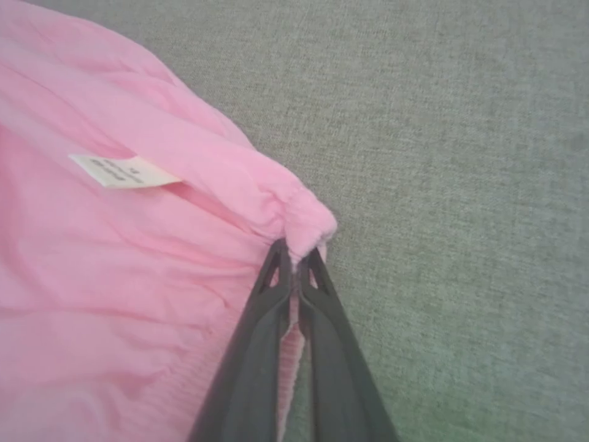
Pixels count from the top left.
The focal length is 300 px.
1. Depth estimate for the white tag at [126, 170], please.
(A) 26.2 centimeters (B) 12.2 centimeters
B
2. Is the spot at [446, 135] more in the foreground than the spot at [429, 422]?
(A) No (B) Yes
A
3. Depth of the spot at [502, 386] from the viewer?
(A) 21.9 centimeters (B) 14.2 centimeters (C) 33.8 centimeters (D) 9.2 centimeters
D
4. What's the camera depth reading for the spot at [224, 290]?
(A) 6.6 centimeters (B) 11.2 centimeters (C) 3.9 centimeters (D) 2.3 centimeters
B
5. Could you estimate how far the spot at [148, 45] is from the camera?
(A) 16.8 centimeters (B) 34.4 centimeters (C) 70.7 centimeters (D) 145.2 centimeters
A
